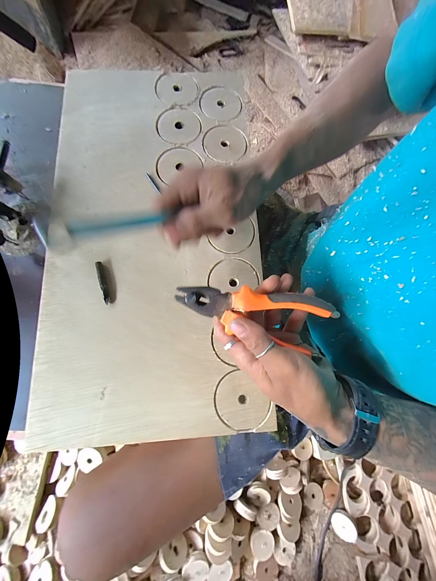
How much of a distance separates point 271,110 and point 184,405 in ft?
3.24

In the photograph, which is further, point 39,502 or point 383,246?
point 39,502

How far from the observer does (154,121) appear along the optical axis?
311 millimetres

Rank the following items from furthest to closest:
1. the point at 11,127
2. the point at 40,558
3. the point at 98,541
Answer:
the point at 40,558 > the point at 11,127 > the point at 98,541

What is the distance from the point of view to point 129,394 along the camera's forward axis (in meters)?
0.23

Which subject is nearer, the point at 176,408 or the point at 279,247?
the point at 176,408

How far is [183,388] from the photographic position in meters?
0.24

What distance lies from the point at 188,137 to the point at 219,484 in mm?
450

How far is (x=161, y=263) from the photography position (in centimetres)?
26.5

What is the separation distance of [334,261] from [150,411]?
0.885 feet

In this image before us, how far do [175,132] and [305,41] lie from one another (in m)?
0.71

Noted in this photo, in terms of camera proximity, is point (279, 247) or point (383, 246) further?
point (279, 247)

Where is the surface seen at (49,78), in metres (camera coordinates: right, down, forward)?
(-0.684, -0.865, 0.854)

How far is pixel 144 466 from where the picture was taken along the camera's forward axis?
22.5cm

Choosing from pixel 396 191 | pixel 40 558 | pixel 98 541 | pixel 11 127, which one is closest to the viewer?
pixel 396 191

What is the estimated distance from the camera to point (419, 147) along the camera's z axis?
164 mm

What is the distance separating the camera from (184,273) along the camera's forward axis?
0.871 ft

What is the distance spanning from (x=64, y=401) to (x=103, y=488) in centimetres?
9.7

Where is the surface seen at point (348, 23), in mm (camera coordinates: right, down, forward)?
(392, -801, 629)

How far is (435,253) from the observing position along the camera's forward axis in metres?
0.17

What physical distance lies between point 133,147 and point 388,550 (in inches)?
45.63

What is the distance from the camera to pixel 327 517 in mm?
633

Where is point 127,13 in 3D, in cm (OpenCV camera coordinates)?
(-36.7, -112.1, 84.6)
